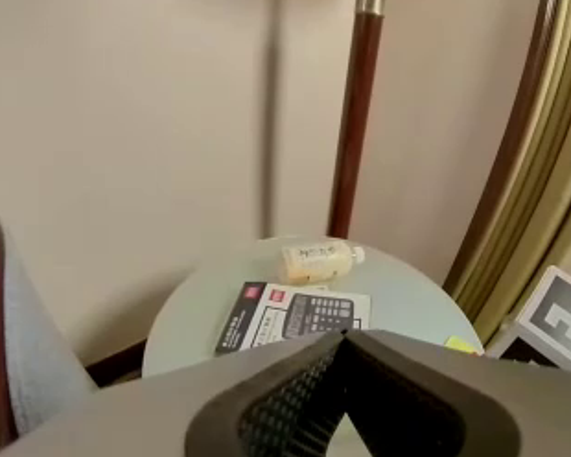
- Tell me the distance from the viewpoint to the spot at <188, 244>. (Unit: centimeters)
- about 82.4 cm
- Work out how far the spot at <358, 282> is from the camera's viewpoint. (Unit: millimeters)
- about 497 mm
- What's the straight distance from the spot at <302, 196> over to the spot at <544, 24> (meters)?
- about 0.951 m
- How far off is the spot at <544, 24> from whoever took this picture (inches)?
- about 14.9 in
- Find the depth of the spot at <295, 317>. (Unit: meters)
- about 0.379 m
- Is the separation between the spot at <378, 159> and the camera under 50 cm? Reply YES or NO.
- NO
